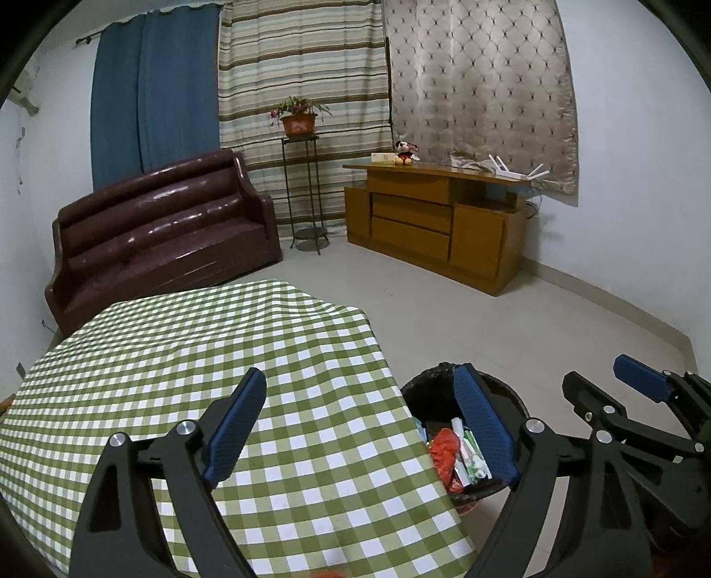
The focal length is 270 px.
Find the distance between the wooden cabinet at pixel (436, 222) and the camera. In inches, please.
61.9 in

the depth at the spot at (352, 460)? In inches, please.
7.9 in

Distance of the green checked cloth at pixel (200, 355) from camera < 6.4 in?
Nope

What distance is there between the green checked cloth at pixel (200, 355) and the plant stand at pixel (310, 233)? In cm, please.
203.6 cm

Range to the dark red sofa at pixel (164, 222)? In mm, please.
1684 mm

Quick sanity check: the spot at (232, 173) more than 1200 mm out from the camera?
Yep

